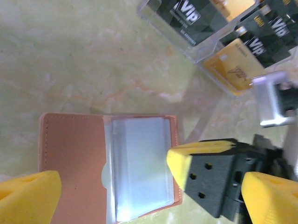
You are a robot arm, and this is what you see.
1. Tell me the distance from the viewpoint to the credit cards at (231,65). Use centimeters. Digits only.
25.1
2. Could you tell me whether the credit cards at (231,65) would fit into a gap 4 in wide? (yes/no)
Yes
